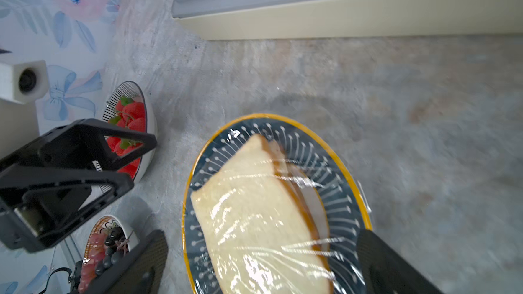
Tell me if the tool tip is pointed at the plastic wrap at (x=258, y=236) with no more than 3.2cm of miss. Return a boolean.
false
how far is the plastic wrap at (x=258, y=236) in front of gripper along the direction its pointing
5.1cm
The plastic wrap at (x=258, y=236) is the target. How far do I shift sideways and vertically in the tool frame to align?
0.7cm to the left, 6.7cm down
